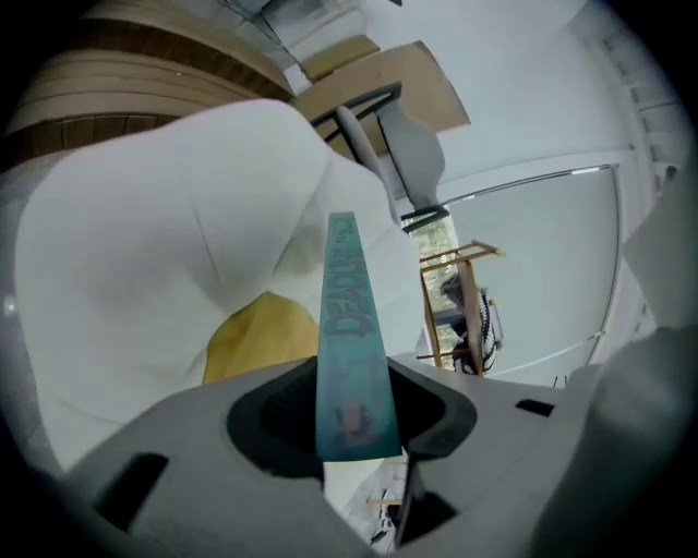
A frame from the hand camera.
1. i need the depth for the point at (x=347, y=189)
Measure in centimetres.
The depth is 29.1 cm.
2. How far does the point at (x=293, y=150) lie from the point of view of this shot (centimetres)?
Its depth is about 17.6 cm.
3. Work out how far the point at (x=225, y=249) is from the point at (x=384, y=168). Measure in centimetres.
~90.5 cm
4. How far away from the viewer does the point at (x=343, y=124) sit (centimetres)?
I'd say 34.1 cm.
